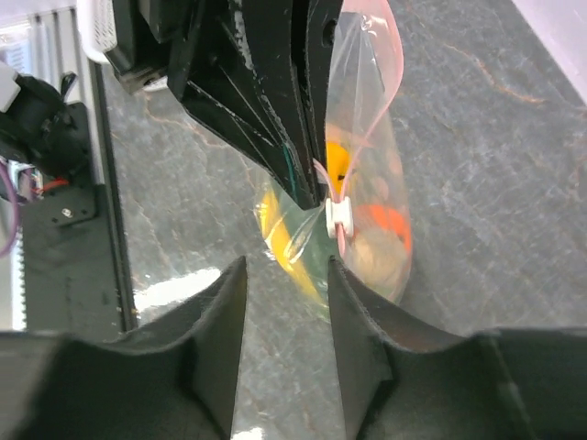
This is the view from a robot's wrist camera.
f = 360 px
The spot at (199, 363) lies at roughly 2.7 in from the camera.
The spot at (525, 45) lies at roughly 22.8 in from the camera.
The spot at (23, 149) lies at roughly 15.9 in from the camera.
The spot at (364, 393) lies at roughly 3.0 in from the camera.
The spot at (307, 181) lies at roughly 6.2 in from the camera.
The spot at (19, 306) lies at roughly 17.5 in from the camera.
